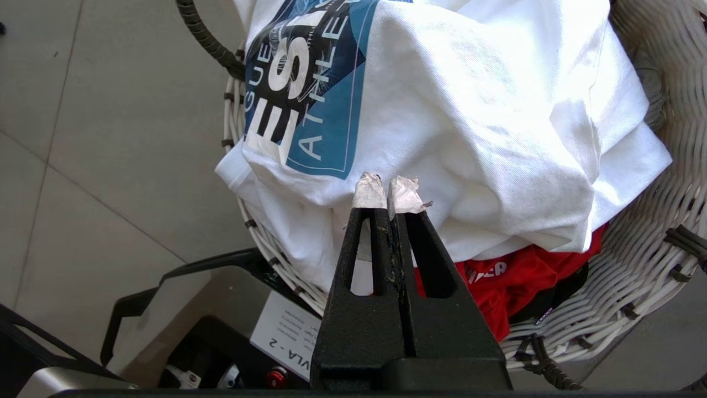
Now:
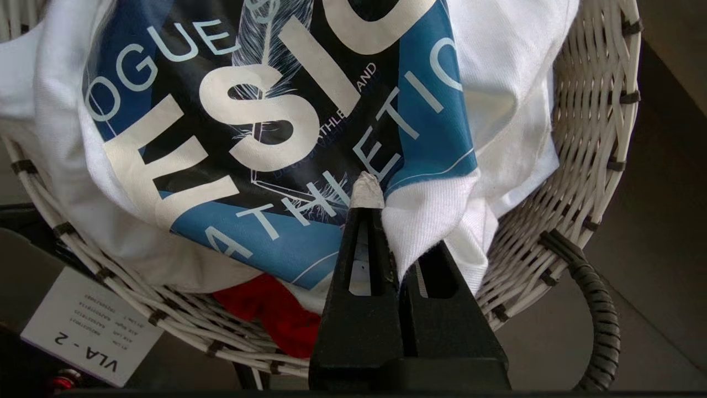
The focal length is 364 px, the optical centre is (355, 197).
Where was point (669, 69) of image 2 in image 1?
out of view
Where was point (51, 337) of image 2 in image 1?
[267, 341]
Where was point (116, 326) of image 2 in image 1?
[305, 334]
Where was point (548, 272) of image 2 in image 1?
[677, 268]
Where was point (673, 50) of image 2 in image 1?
out of view
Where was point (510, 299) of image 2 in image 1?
[640, 297]
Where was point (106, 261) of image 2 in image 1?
[297, 280]
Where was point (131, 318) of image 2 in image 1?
[315, 327]
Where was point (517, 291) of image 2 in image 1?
[647, 288]
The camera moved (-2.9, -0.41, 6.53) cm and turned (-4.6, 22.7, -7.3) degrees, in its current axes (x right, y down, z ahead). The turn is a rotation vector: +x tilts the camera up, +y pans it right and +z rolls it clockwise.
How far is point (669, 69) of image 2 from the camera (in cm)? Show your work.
Match in image 1: out of view, so can't triangulate
Depth ≈ 46.1 cm
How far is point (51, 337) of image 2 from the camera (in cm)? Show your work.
Match in image 1: (267, 341)
Lens distortion: small
With the camera's turn undone = (267, 341) rotated by (4.6, -22.7, 7.3) degrees = (73, 310)
Shift in y = 310 - 337 = -27 px
Pixels from centre = 310 - 197 = 113 px
Depth = (focal length * move down - pixels from centre * move ahead) / shift = (364 * (-0.41) - 113 * 6.53) / (-27) = (-149.24 - 737.89) / (-27) = -887.13 / (-27) = 32.9 cm
